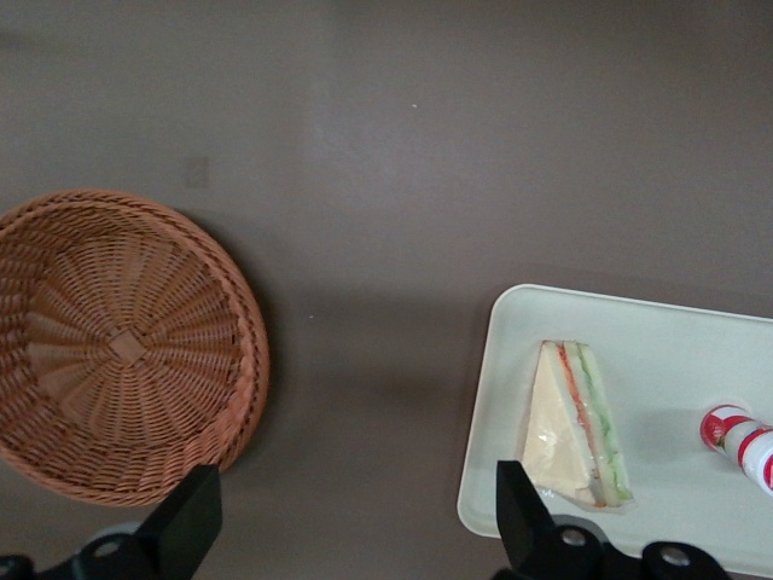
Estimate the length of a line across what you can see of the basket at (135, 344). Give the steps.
True size: about 28.4 cm
Edges: (134, 196), (134, 504)
Apparent size = 504 - 196 = 308 px
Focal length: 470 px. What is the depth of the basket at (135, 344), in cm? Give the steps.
Distance = focal length * true size / apparent size = 470 * 28.4 / 308 = 43.3 cm
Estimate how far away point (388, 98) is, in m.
0.431
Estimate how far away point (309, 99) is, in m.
0.433
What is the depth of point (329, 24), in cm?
42.4
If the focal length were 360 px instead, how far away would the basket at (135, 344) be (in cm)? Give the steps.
Distance = focal length * true size / apparent size = 360 * 28.4 / 308 = 33.2 cm
